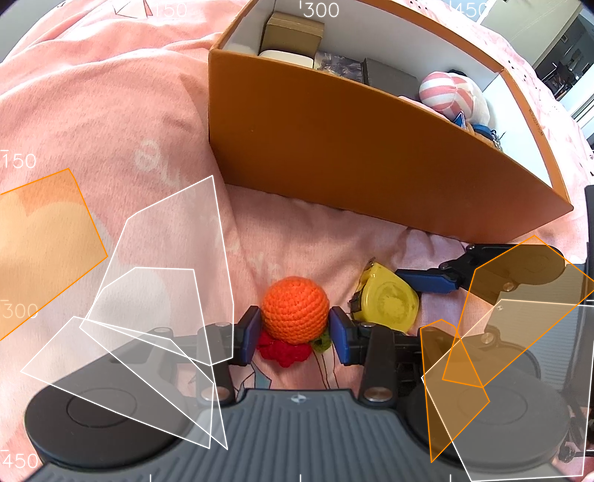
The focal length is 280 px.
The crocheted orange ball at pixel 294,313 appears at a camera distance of 5 inches.
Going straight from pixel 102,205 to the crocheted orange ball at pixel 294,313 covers 4 inches.
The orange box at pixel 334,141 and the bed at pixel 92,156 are 5 inches apart.
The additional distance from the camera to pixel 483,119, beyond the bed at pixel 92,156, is 5 inches.
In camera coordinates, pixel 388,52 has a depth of 10 inches.
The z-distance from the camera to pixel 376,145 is 6 inches.
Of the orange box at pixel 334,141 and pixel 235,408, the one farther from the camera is the orange box at pixel 334,141.
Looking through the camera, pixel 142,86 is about 5 inches away.
